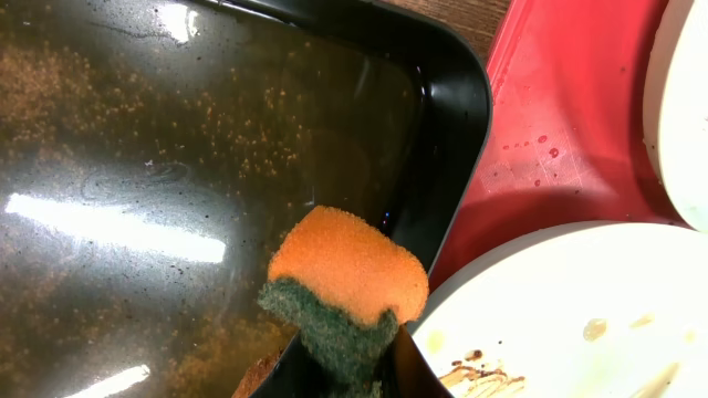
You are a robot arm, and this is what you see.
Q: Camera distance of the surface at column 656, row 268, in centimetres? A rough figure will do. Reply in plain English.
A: Relative to the camera, the surface at column 656, row 268 sits at a depth of 16 cm.
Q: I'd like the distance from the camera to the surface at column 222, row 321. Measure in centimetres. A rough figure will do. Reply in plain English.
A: Relative to the camera, the surface at column 222, row 321 sits at a depth of 16 cm.
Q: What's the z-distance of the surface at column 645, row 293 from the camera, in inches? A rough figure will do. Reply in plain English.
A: From the viewpoint of this photo, the surface at column 645, row 293 is 7 in away.
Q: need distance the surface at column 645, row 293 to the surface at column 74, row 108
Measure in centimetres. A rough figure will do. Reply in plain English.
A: The actual distance between the surface at column 645, row 293 and the surface at column 74, row 108 is close to 26 cm.
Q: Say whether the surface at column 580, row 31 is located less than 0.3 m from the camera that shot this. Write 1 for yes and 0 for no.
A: 1
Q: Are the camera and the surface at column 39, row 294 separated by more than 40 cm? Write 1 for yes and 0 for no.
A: 0
